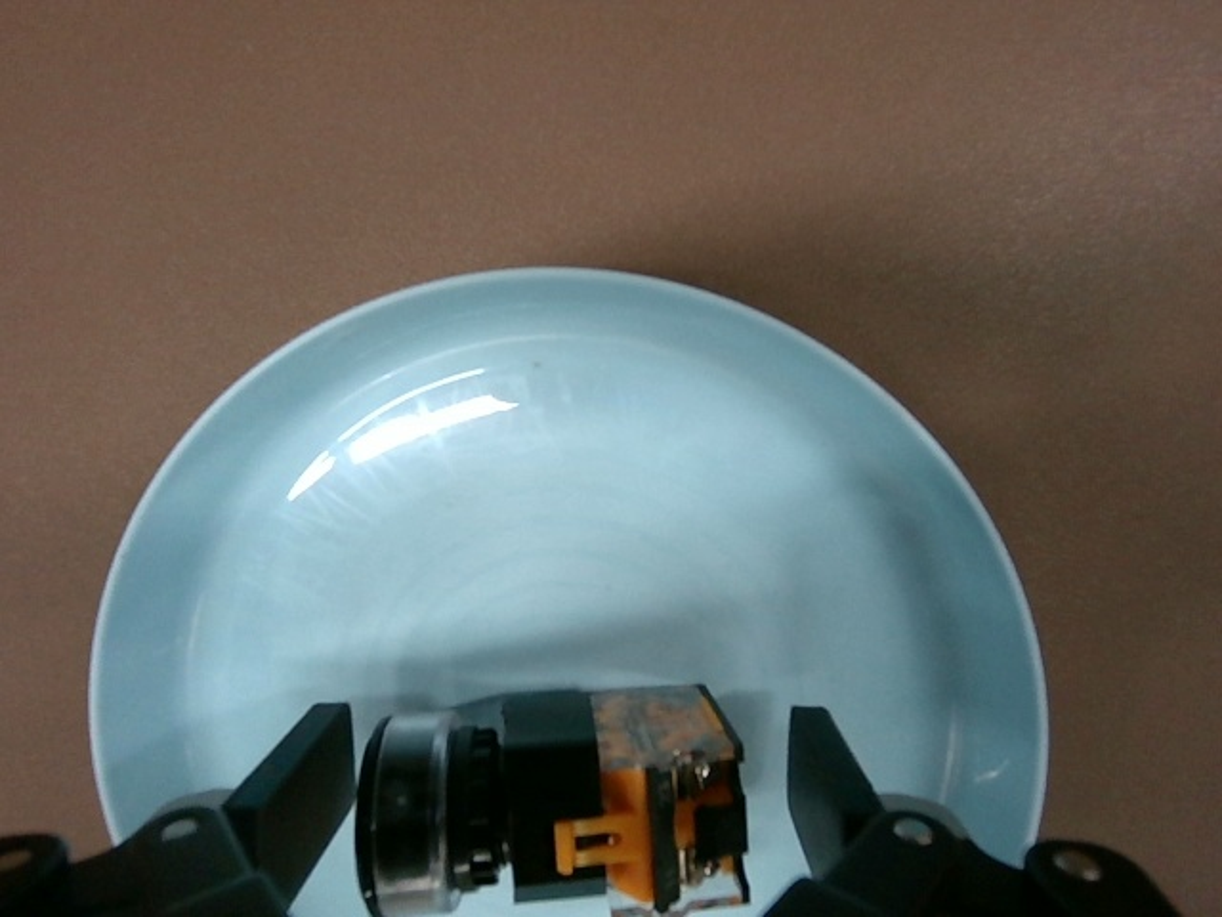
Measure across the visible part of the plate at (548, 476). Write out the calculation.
Physical span ≈ 17.0 cm
Edges: (129, 527), (1034, 634)
Span in pixels = sqrt((1034 - 129)^2 + (634 - 527)^2) = 911 px
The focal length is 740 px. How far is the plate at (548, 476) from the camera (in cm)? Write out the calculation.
Distance from the camera = focal length * physical span / span in pixels = 740 * 17.0 / 911 = 13.8 cm
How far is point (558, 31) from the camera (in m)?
0.142
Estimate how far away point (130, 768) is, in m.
0.151
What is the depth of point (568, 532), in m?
0.150
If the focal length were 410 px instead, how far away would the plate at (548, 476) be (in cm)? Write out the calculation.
Distance from the camera = focal length * physical span / span in pixels = 410 * 17.0 / 911 = 7.7 cm
